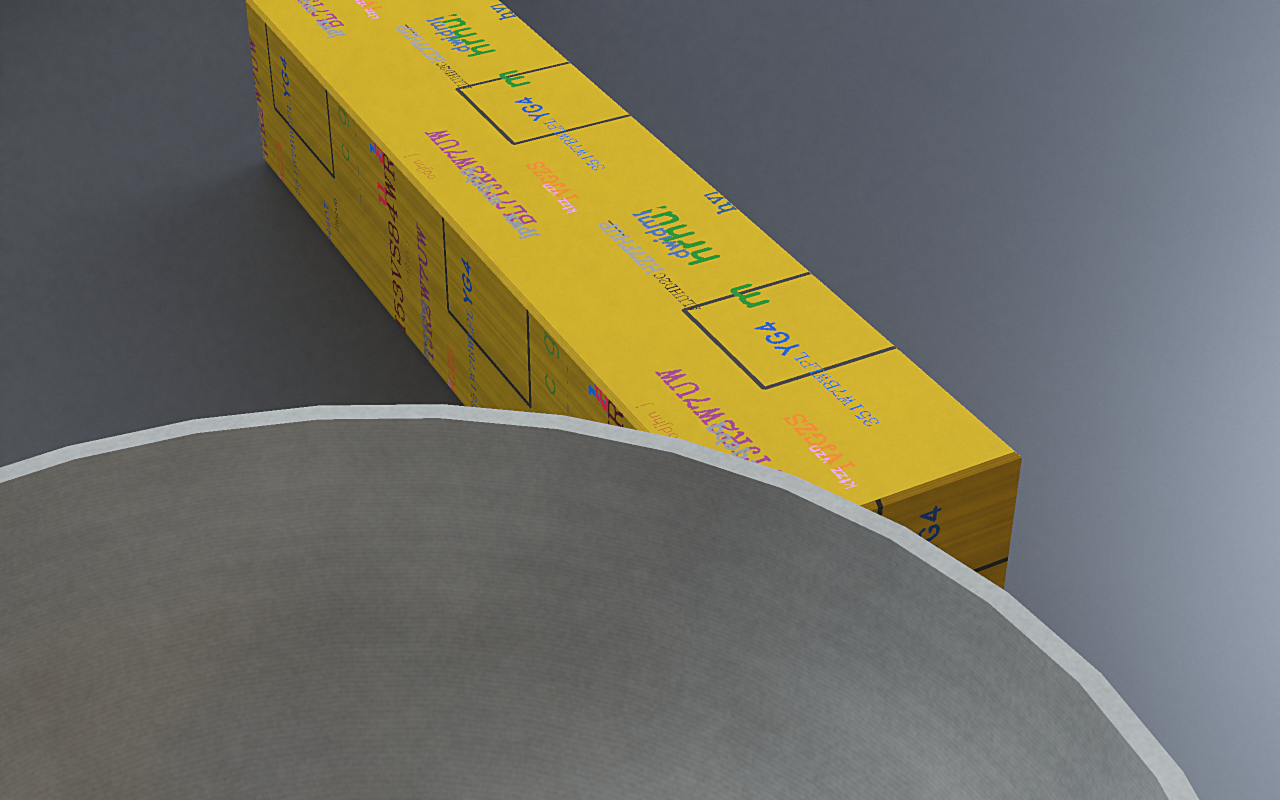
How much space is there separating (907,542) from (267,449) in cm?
8.1

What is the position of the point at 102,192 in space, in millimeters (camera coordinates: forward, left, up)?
(429, 110, 42)

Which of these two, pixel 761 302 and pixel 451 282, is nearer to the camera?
pixel 761 302

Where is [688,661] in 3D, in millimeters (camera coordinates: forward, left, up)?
(264, -6, -33)

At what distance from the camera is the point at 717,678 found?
0.861ft

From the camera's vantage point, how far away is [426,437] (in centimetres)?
26.4

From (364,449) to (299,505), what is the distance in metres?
0.012

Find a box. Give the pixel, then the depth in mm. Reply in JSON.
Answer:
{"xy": [597, 263], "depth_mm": 337}

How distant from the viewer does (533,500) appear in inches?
10.49

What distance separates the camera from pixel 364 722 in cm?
27.1

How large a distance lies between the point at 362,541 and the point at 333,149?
142mm

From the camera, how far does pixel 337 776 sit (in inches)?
10.62

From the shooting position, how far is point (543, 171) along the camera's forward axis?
0.361 metres

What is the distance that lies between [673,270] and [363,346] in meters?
0.075

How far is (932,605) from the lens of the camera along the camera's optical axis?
0.242 metres

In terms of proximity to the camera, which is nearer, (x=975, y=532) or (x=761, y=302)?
(x=975, y=532)

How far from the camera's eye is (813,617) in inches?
10.02

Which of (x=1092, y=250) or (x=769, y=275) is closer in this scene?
(x=769, y=275)
